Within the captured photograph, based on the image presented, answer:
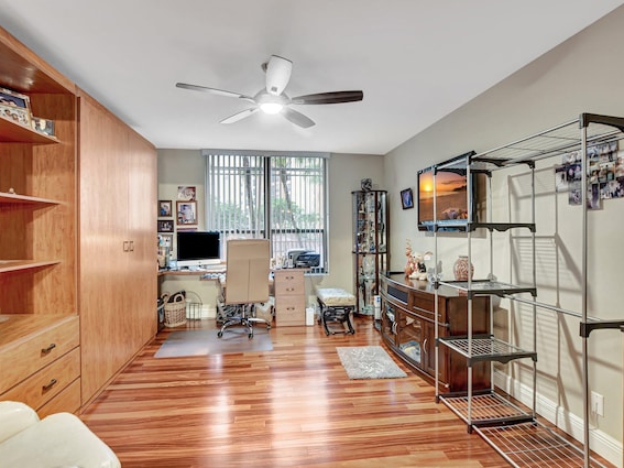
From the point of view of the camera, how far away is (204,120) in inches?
143

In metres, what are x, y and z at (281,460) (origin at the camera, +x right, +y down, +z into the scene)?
(-0.18, 1.31, 1.89)

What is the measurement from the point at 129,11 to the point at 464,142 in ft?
9.42

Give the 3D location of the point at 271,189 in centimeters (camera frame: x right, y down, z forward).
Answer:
(-64, -69, 510)

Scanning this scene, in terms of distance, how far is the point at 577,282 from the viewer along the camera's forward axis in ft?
6.83

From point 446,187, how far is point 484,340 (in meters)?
1.57

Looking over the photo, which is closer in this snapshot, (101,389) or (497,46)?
(497,46)

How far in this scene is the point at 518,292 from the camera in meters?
2.15

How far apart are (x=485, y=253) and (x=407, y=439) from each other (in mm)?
1682

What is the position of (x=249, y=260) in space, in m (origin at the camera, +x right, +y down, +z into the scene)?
(-0.77, 0.33, 4.01)

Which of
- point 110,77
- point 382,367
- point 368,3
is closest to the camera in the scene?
point 368,3

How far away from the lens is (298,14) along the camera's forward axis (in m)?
1.86

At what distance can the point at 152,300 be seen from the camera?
3.90m

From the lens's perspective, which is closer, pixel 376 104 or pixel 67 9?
pixel 67 9

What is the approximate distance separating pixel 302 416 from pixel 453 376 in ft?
4.12

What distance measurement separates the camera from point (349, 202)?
5.30 m

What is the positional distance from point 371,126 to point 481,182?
4.78 feet

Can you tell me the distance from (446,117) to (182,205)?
3749 millimetres

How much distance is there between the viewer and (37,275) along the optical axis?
7.68 feet

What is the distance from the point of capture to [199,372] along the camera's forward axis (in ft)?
10.0

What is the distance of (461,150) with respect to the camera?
3228mm

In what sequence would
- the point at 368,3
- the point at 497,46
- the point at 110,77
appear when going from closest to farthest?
the point at 368,3 < the point at 497,46 < the point at 110,77

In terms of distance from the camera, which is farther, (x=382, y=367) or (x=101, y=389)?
(x=382, y=367)
